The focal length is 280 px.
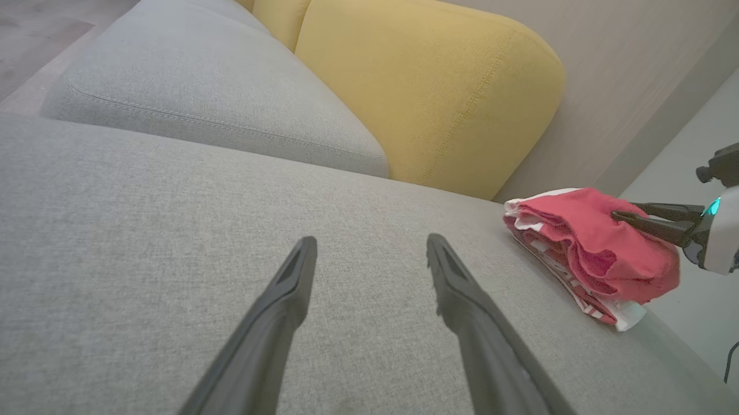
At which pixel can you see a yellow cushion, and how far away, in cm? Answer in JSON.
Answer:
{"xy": [439, 97], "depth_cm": 58.1}

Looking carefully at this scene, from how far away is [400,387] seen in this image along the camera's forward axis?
0.469ft

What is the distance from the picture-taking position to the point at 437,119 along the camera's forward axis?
0.586 meters

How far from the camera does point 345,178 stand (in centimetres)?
33.5

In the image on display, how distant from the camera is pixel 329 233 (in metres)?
0.219

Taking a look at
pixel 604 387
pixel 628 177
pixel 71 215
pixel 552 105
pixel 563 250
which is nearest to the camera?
pixel 71 215

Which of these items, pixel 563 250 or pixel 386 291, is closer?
pixel 386 291

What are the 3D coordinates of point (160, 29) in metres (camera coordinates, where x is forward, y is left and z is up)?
(0.572, 0.443, 0.406)

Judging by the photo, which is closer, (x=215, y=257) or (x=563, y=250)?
(x=215, y=257)

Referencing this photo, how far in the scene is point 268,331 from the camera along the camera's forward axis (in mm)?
68

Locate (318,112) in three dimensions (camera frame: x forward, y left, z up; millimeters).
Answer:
(560, 100, 216)

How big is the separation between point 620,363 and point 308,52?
4.340 ft

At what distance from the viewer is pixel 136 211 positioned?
6.38 inches

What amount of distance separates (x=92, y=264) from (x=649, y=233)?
458 mm

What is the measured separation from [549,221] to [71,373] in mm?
382

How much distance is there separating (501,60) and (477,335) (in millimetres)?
596

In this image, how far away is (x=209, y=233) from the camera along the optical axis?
0.171m

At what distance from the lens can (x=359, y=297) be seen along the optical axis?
0.178 metres
